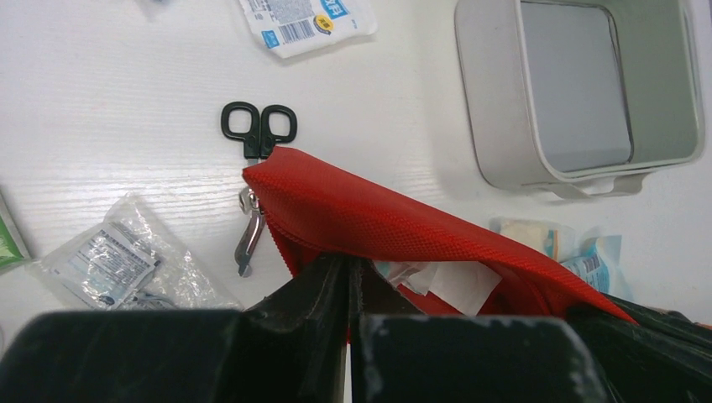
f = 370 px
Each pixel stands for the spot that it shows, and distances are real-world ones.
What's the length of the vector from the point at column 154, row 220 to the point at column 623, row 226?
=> 53.2 centimetres
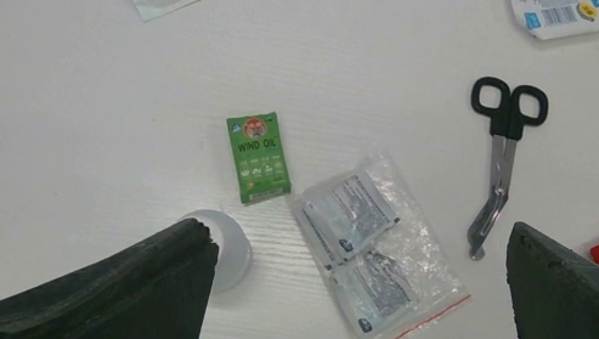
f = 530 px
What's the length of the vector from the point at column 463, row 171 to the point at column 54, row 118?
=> 29.3 centimetres
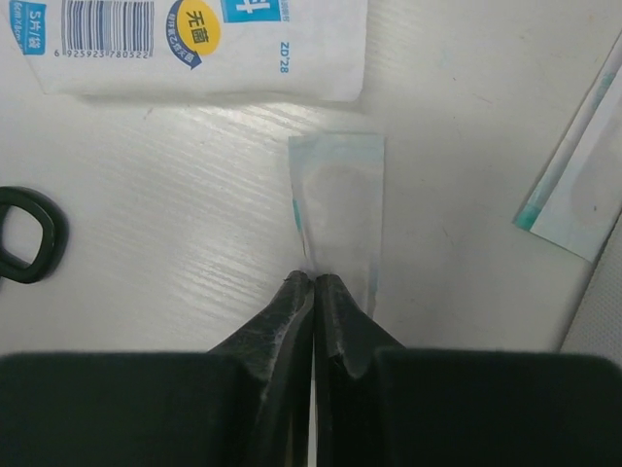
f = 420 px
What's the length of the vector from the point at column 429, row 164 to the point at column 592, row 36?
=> 6.6 centimetres
